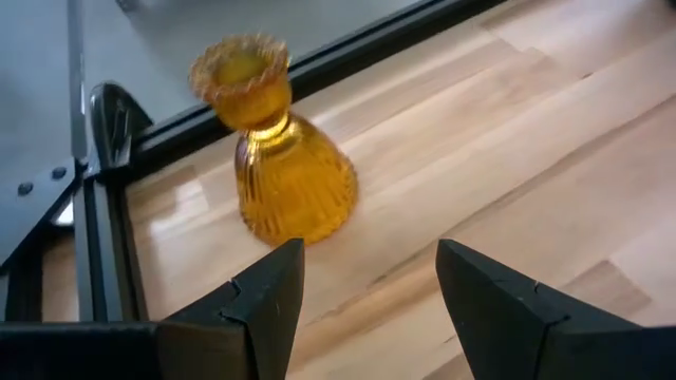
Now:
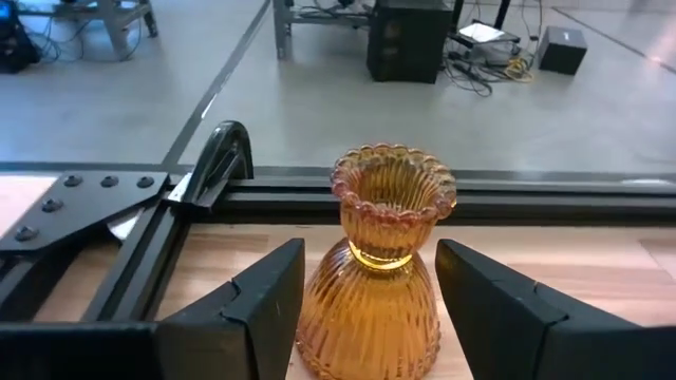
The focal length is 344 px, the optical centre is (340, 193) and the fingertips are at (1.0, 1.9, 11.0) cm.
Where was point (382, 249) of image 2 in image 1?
[264, 121]
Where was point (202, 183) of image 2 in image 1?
[109, 148]
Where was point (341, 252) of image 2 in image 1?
[243, 147]
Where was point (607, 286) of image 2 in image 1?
[459, 72]
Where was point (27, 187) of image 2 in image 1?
out of view
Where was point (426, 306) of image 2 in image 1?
[327, 153]
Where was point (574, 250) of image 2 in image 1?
[433, 56]
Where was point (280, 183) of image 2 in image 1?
[177, 117]
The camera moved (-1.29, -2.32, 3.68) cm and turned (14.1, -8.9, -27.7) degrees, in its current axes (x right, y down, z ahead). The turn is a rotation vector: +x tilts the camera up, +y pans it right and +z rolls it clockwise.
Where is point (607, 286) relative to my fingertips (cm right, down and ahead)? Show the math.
Match in image 1: (459, 72)
Lens distortion: small
Without the rotation = (459, 72) rotated by (-14.1, 8.9, 27.7) degrees = (541, 236)
Shift in x = 541 - 607 = -66 px
Pixels from centre = 541 - 340 = 201 px
Depth = (focal length * move right - pixels from centre * move ahead) / shift = (344 * (-1.29) - 201 * 3.68) / (-66) = (-443.76 - 739.68) / (-66) = -1183.44 / (-66) = 17.9 cm
Right of the camera: about 14.1 cm
Down from the camera: about 4.9 cm
From the fingertips = (right, down, depth) - fingertips = (14.1, 4.9, 17.9) - (1.0, 1.9, 11.0) = (13.1, 3.0, 6.9) cm
Would the fingertips close on that exact spot? no
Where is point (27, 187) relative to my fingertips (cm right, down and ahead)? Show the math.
Match in image 1: out of view, so can't triangulate
Depth: about 20.6 cm
Right of the camera: about -19.0 cm
Down from the camera: about -0.4 cm
From the fingertips = (right, down, depth) - fingertips = (-19.0, -0.4, 20.6) - (1.0, 1.9, 11.0) = (-20.0, -2.3, 9.6) cm
Would the fingertips close on that exact spot? no
